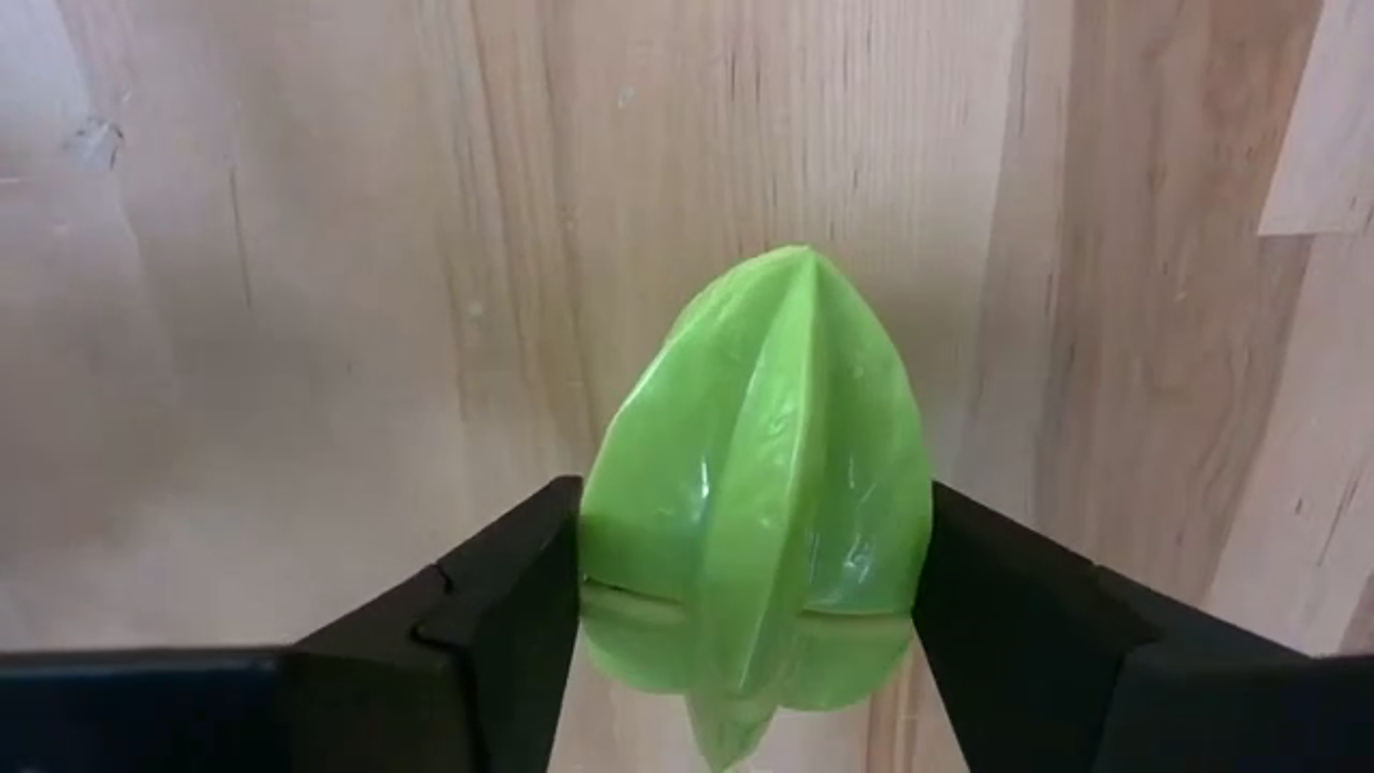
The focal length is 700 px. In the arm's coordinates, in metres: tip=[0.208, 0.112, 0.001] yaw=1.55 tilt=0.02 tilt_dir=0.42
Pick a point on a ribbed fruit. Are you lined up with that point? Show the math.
Ribbed fruit: at (756, 494)
Going straight down, the gripper lands at: (756, 514)
Gap right in the picture ≈ -0.002 m
Gap up in the picture ≈ 0.017 m
Picture right, in the arm's axes = (cos(yaw), sin(yaw)) = (cos(1.55), sin(1.55)) = (0.021, 1.000)
Picture up, in the arm's axes = (-sin(yaw), cos(yaw)) = (-1.000, 0.021)
Move = gap right × picture right + gap up × picture up = -0.002 × (0.021, 1.000) + 0.017 × (-1.000, 0.021) = (-0.017, -0.002) m
Target = tip + move = (0.208, 0.112) + (-0.017, -0.002) = (0.191, 0.110) m
Distance to move = √((-0.017)² + (-0.002)²) = 0.017 m
Lined up (within 0.02 m)? 0.017 < 0.02, so yes
